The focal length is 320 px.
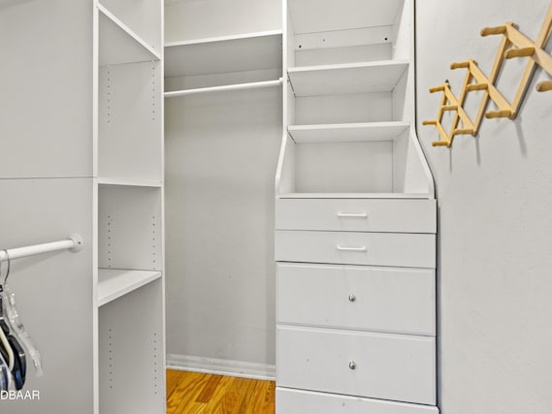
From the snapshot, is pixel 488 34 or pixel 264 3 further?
pixel 264 3

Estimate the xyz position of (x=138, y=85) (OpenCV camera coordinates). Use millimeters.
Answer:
(-595, -523, 1391)

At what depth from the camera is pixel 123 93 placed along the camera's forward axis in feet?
4.62

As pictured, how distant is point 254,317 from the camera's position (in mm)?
1989

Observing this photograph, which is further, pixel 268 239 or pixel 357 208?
pixel 268 239

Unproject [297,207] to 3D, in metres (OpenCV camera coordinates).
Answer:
(0.09, 0.00, 1.37)

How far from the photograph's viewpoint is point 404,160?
5.19 ft

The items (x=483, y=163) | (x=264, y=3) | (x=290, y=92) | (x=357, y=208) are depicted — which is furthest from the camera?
(x=264, y=3)

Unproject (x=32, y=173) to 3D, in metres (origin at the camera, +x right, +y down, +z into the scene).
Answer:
(-0.76, -0.11, 1.00)

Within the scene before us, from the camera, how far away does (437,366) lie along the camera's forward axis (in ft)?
4.22

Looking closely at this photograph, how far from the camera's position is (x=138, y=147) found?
1.39 metres

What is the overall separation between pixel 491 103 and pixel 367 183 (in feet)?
3.10

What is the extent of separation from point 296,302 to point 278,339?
18 cm

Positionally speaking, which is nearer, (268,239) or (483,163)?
(483,163)

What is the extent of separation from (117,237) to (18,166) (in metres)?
0.49

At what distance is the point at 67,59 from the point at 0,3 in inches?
12.8

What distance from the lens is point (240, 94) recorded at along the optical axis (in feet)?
6.56

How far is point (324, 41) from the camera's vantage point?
1.82m

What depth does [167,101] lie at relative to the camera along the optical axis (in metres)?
2.10

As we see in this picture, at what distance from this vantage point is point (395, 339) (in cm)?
130

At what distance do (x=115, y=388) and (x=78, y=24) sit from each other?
1407mm

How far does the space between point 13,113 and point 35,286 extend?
1.79 feet

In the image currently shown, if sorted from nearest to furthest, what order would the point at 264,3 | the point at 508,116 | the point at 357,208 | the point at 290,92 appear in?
the point at 508,116, the point at 357,208, the point at 290,92, the point at 264,3
